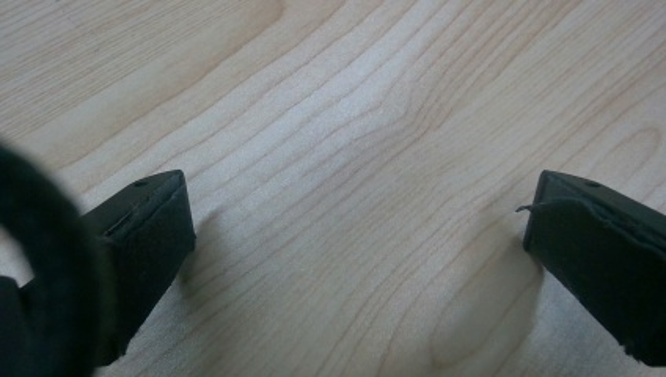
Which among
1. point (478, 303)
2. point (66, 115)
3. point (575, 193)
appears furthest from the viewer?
point (66, 115)

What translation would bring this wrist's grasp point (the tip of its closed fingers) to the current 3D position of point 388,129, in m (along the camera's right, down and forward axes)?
(0.009, -0.022, 0.002)

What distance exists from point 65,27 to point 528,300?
18.4 centimetres

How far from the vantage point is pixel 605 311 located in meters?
0.07

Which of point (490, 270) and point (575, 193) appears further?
point (490, 270)

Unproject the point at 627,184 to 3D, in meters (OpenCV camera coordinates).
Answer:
(0.094, -0.001, 0.108)

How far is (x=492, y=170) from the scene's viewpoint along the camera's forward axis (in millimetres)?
109

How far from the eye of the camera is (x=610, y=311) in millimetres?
65

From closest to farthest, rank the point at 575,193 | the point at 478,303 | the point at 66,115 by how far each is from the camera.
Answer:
the point at 575,193 < the point at 478,303 < the point at 66,115

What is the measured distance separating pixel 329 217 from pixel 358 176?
1.6cm

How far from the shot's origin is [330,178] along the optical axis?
107 millimetres

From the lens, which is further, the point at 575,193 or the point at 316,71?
the point at 316,71

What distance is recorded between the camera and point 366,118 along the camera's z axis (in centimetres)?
11.5

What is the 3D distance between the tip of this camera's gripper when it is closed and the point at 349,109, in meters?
0.03

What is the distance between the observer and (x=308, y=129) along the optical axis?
0.11 m

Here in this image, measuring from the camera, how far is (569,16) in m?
0.14

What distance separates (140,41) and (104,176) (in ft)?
0.18

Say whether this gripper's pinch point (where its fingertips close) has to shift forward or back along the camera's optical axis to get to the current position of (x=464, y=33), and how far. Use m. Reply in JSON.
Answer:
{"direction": "forward", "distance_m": 0.019}

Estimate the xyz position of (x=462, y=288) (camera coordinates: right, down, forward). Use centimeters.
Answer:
(3.6, 2.8, 9.5)

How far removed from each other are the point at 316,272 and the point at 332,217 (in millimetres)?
17

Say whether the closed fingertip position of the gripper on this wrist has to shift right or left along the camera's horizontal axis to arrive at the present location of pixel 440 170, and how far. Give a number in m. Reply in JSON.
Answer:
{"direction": "right", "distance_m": 0.024}

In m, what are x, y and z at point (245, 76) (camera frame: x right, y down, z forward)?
(-0.031, -0.040, 0.121)

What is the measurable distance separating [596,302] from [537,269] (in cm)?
3.0

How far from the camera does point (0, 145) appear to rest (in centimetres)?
10.6

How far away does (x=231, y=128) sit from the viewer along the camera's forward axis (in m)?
0.11

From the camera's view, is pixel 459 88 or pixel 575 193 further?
pixel 459 88

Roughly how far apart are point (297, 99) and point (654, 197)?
119 millimetres
